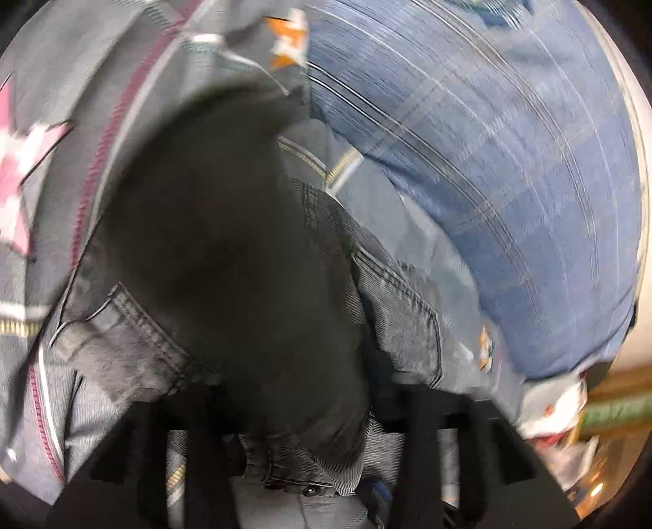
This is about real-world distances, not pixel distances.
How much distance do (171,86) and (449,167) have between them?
0.300 m

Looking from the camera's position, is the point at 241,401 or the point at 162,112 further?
the point at 162,112

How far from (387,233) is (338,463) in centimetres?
20.3

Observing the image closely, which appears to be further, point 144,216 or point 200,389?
point 144,216

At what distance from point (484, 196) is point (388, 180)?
0.450 feet

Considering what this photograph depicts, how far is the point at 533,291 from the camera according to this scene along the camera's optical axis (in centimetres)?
32.6

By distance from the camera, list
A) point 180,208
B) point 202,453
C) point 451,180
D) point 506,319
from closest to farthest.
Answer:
1. point 202,453
2. point 180,208
3. point 451,180
4. point 506,319

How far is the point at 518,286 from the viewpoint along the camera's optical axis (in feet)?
1.102

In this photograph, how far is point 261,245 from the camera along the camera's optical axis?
0.102m

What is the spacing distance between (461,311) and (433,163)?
0.200 meters

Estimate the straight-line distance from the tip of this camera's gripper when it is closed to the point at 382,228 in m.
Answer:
0.142

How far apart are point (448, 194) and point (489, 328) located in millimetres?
252

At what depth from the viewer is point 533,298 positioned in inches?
13.22

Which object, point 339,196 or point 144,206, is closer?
point 144,206

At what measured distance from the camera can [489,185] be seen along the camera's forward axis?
255 millimetres

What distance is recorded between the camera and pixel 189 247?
0.326ft

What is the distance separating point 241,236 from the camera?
10.1cm

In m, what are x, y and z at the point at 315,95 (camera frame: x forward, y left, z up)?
(0.252, 0.003, 0.203)

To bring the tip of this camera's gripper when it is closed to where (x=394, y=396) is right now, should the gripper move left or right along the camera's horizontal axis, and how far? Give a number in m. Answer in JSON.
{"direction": "right", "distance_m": 0.026}

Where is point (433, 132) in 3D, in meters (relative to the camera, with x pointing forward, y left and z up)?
(0.239, -0.134, 0.153)

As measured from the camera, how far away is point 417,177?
0.939ft

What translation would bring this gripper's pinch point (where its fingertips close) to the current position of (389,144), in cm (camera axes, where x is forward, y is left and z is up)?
(13.8, -8.7, 17.9)

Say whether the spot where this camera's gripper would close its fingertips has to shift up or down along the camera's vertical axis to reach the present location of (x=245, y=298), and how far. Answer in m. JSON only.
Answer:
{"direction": "up", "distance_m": 0.021}

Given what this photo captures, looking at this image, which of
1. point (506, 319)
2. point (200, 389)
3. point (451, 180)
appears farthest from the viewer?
point (506, 319)

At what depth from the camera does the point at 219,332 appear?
97 millimetres

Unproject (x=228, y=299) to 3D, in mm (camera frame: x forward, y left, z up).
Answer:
(98, 36, -14)

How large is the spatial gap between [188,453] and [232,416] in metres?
0.029
